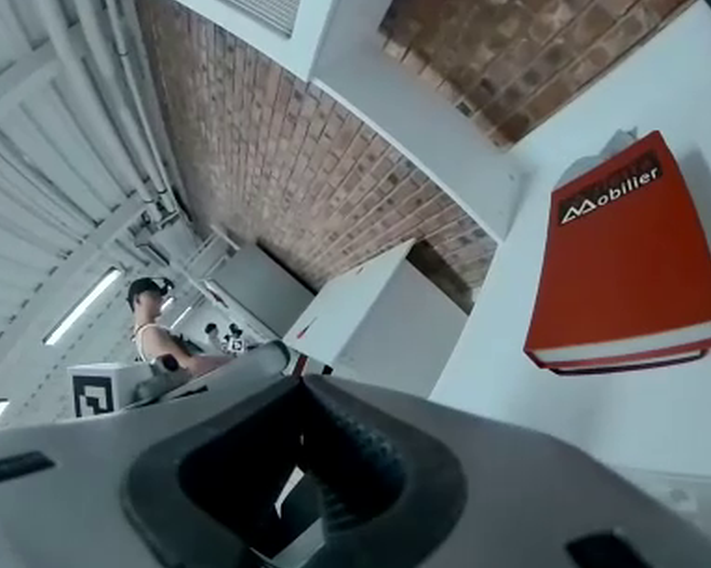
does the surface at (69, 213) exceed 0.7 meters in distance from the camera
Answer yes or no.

Yes

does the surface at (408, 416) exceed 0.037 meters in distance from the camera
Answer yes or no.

Yes

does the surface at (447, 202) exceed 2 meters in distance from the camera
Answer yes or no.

No

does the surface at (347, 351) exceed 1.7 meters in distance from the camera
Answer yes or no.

No

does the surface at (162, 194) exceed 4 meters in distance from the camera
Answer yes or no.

No

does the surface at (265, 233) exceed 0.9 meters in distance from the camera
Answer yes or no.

Yes

